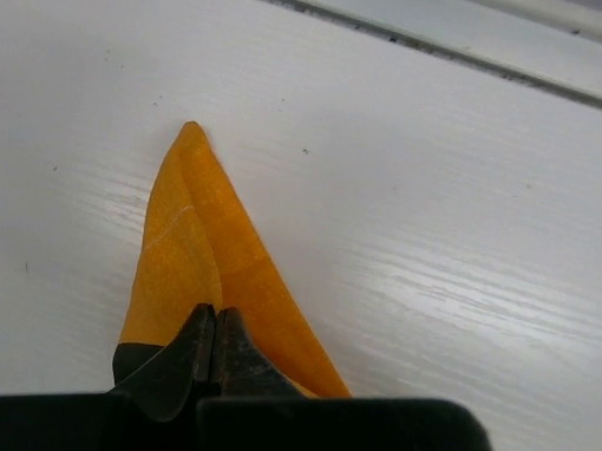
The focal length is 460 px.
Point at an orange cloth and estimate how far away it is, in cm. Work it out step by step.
Pixel: (204, 254)
Edge pixels: (121, 341), (269, 258)
Apparent size = √((269 − 121)² + (341 − 258)²) = 170 px
Physical size ≈ 6.9 cm
Distance from the camera = focal length × physical size ÷ apparent size = 460 × 6.9 ÷ 170 = 18.7 cm
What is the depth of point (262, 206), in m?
0.186
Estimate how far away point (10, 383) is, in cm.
19.9
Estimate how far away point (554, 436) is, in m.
0.189
